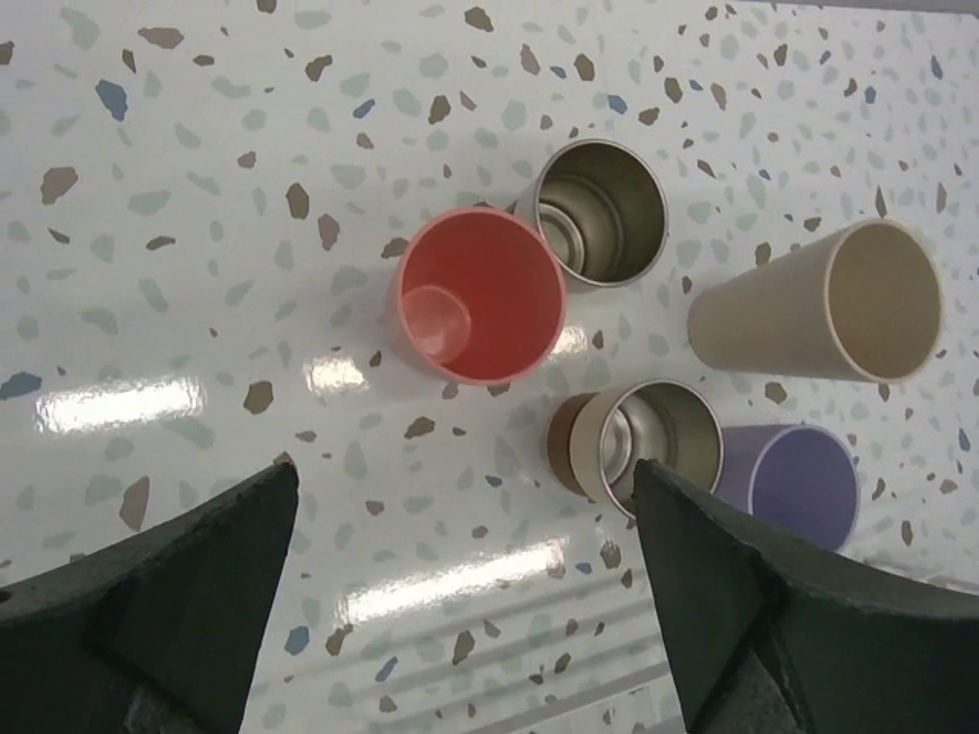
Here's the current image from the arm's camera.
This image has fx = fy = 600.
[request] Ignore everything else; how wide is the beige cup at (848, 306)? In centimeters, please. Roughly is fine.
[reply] It measures about 7 centimeters.
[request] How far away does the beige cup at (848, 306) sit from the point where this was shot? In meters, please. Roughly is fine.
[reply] About 0.36 meters.
